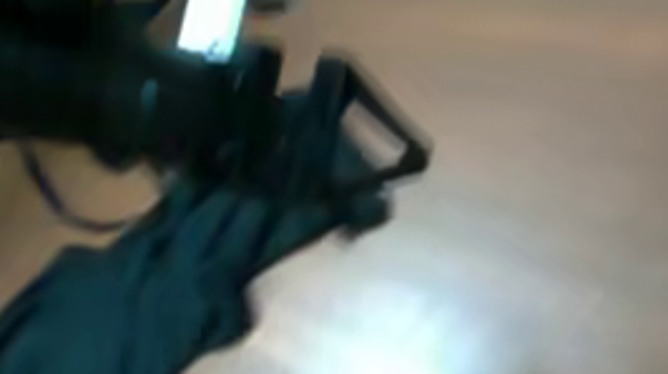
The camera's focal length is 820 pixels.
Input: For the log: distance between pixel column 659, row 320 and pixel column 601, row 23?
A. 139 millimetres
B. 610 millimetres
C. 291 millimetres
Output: C
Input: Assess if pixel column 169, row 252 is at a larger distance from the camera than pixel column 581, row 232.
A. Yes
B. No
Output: A
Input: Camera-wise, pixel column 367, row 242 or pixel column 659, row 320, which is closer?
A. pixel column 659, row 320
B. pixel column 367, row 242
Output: A
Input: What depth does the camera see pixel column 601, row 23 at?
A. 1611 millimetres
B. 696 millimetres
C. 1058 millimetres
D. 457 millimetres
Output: B
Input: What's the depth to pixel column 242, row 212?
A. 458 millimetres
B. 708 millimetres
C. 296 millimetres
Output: B
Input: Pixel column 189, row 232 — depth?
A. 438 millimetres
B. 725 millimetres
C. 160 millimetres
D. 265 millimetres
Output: B
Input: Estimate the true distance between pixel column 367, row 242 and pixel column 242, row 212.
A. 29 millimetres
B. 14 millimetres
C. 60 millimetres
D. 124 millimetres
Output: D
